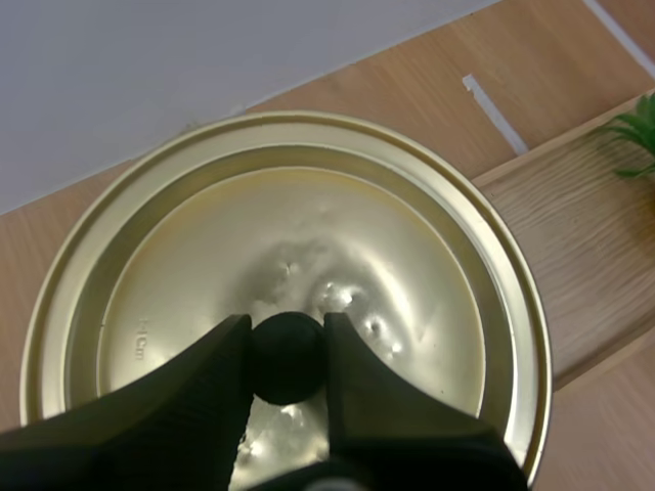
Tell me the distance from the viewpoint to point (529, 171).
Measured from the camera, point (529, 171) is 12.6 inches away.
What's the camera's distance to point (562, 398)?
Point (562, 398) is at a depth of 10.2 inches.
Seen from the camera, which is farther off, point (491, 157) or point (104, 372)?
Of the pair point (491, 157) and point (104, 372), the one farther out is point (491, 157).
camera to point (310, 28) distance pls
From where the picture was taken, point (310, 28) is about 13.9 inches away.
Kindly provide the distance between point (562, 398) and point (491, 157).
The 3D distance between point (562, 398) and point (491, 157) comes to 7.5 inches.
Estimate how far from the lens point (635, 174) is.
The depth of point (635, 174) is 12.8 inches.
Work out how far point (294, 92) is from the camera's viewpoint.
The depth of point (294, 92) is 13.4 inches.
